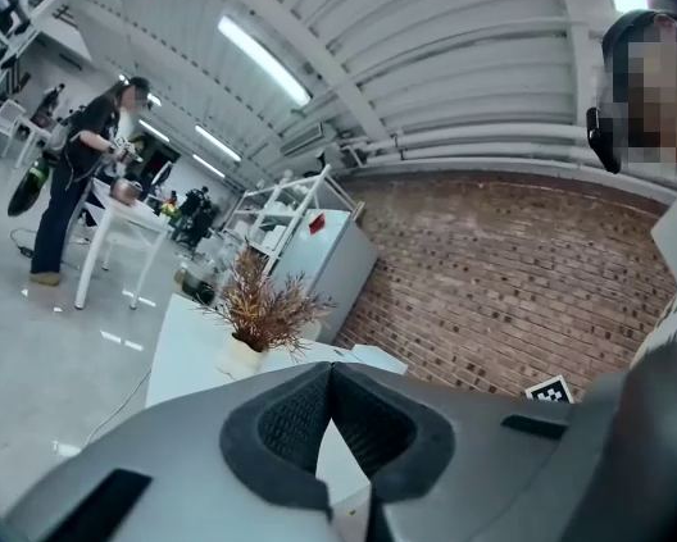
What's the z-distance of the spot at pixel (336, 165) from the camera (m)? Reply in plain English.
Its depth is about 2.56 m.
Report the depth value at the spot at pixel (360, 218). I need it in m. Reply in plain English.
It's roughly 2.16 m from the lens.
Any idea how far the spot at pixel (251, 118) is from the spot at pixel (160, 374) (m)? Reply in plain English.
Around 3.89 m, point to point.
